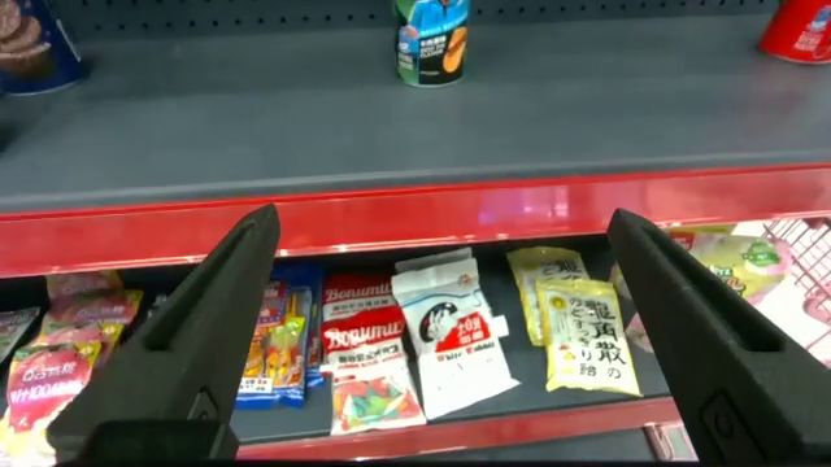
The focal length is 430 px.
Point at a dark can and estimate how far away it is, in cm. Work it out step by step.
Location: (431, 38)
Edge pixels: (395, 43), (466, 43)
Size in the image = 466 - 395 = 71 px
Real size ≈ 6.1 cm
Depth = focal length * real size / size in the image = 430 * 6.1 / 71 = 36.9 cm
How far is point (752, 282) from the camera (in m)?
0.564
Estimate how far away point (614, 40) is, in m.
0.458
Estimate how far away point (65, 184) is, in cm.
27.4
